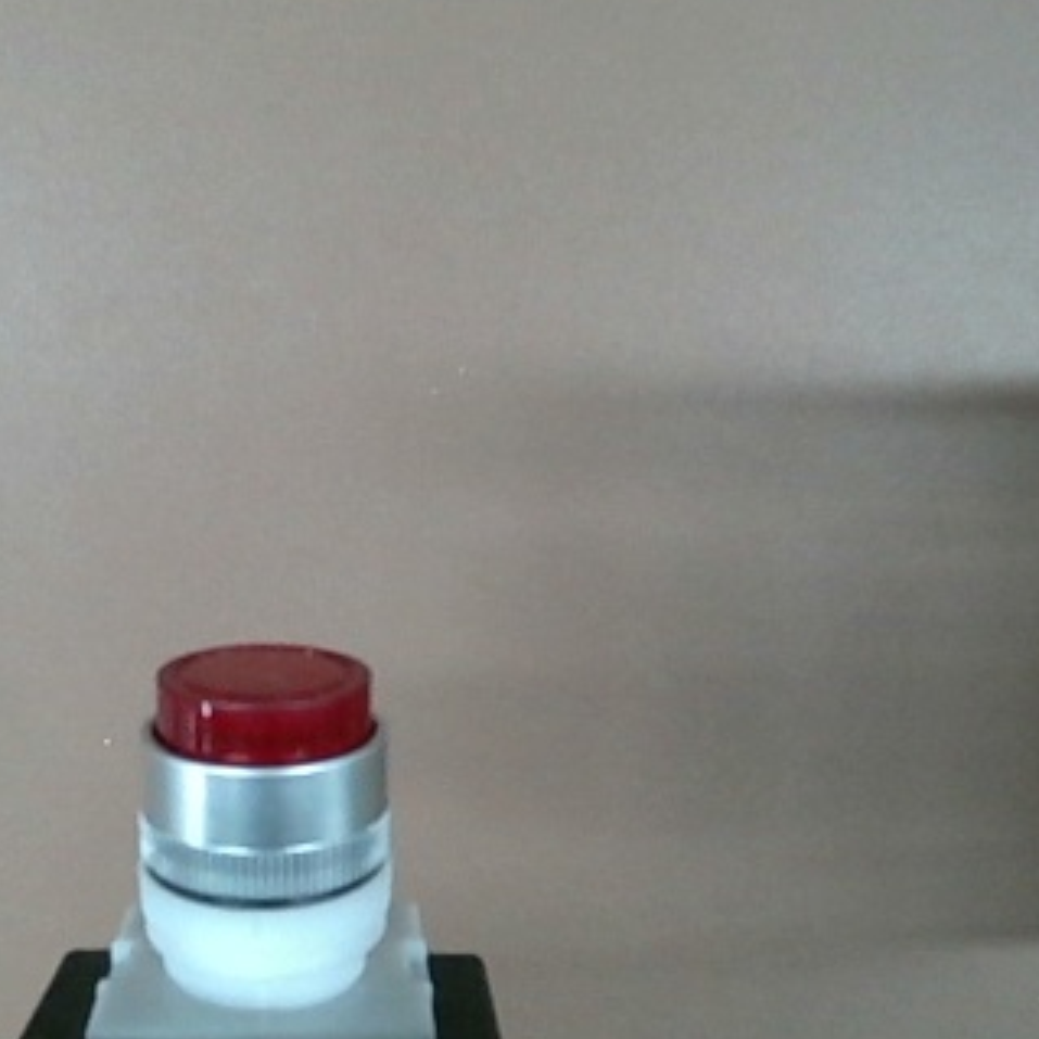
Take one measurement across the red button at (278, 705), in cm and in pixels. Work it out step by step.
Actual size ≈ 2.3 cm
Opposite edges: (157, 705), (369, 705)
Size in pixels = 369 - 157 = 212 px
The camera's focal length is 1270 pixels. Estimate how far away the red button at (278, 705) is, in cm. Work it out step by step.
Depth = focal length × actual size / size in pixels = 1270 × 2.3 / 212 = 13.8 cm
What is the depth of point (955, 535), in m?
0.364
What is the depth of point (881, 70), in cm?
34.0
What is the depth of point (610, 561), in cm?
36.4
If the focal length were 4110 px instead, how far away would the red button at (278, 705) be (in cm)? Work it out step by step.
Depth = focal length × actual size / size in pixels = 4110 × 2.3 / 212 = 44.6 cm
